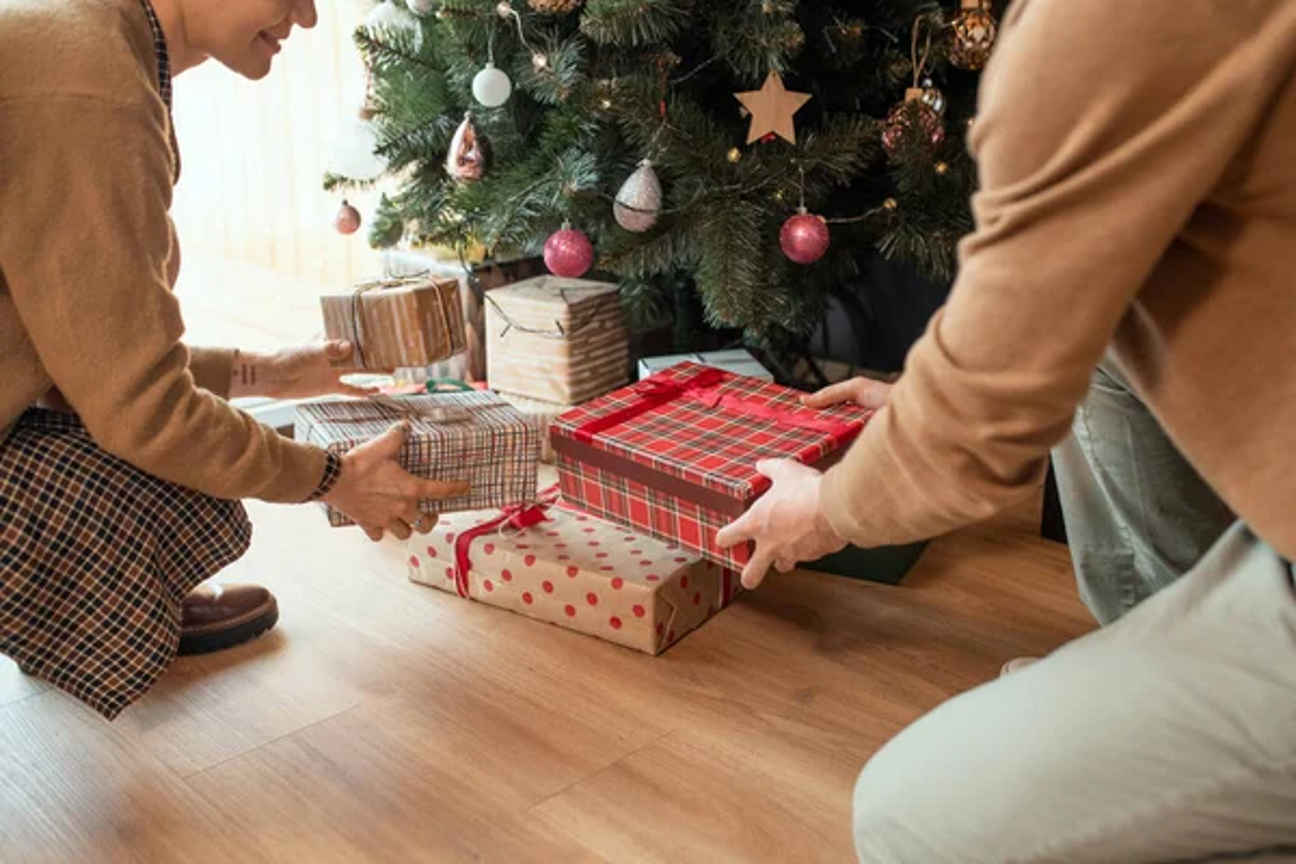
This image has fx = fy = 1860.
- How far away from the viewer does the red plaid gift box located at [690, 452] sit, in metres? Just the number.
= 2.122
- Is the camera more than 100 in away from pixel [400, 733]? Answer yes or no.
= No.
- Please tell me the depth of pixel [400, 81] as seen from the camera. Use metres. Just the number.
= 2.750
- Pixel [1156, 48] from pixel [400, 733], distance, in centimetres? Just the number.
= 111.6
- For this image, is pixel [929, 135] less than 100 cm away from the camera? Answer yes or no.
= No.
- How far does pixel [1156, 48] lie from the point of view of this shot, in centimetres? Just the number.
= 140.4
